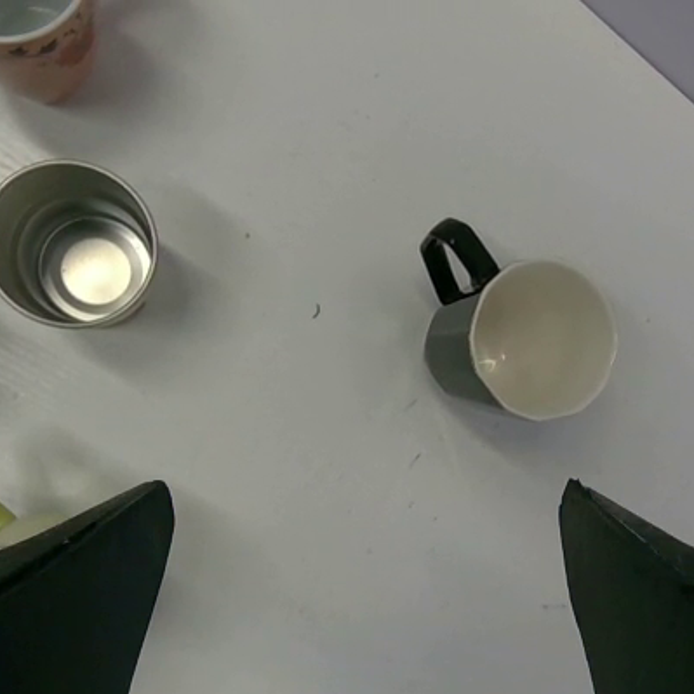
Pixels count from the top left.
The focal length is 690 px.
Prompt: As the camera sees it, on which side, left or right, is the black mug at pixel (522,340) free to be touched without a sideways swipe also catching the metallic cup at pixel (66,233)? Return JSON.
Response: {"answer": "right"}

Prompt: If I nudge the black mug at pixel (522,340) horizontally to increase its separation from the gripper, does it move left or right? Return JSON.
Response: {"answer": "right"}

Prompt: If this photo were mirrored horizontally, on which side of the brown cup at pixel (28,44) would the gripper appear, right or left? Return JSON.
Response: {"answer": "left"}

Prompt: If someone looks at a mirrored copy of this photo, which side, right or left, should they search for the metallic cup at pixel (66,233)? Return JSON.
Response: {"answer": "right"}

